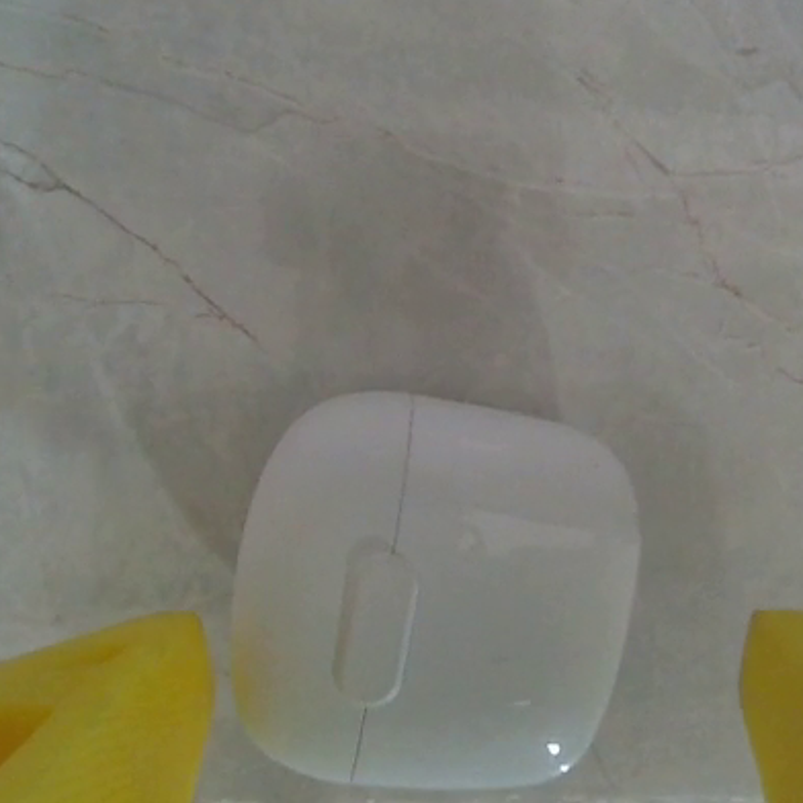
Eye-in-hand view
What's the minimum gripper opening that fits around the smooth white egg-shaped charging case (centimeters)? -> ~4.3 cm
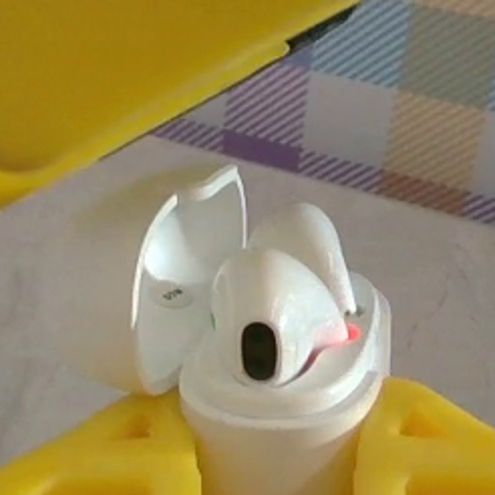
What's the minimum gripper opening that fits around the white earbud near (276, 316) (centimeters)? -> ~1.2 cm
